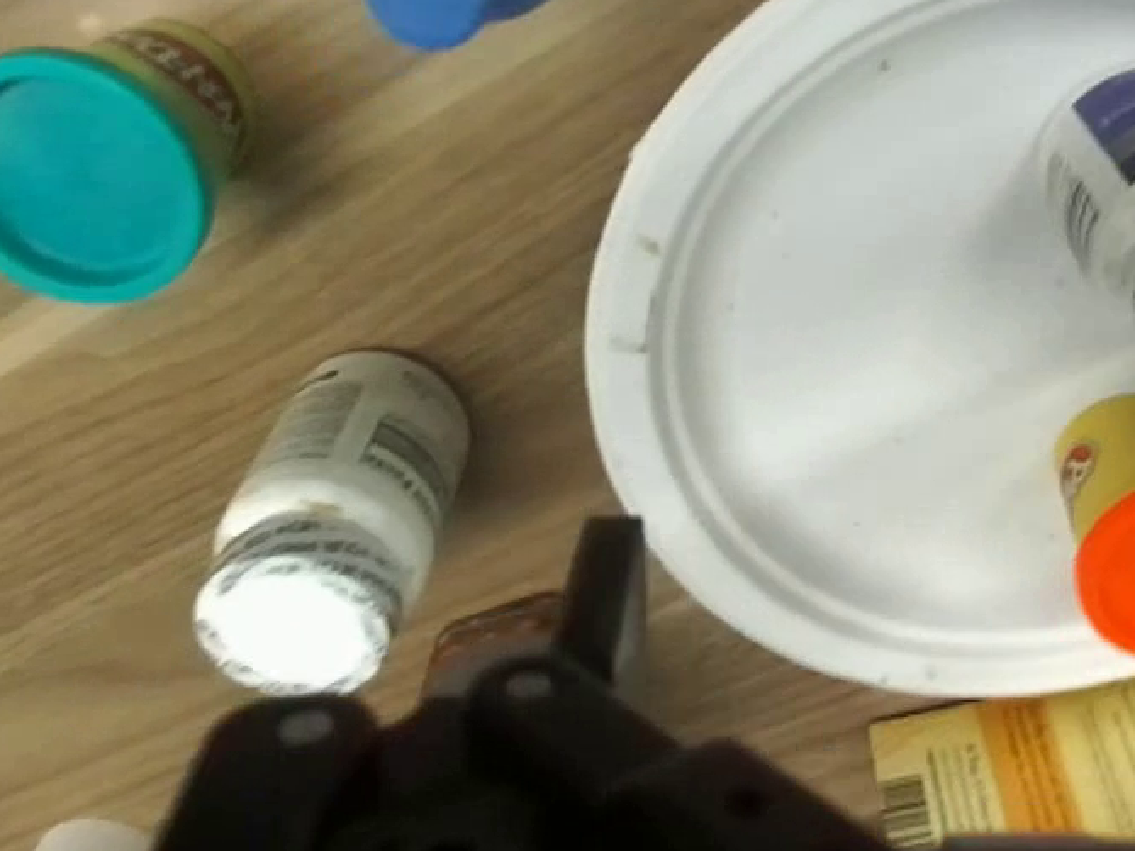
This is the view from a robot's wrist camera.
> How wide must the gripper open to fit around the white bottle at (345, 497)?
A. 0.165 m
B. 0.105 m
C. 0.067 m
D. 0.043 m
D. 0.043 m
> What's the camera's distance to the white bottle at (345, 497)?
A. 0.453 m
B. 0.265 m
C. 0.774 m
B. 0.265 m
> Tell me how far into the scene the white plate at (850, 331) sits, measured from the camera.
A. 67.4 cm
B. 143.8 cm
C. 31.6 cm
C. 31.6 cm
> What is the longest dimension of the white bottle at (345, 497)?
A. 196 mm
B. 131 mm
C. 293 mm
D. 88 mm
D. 88 mm
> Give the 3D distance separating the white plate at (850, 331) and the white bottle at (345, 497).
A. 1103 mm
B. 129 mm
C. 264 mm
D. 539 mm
B. 129 mm
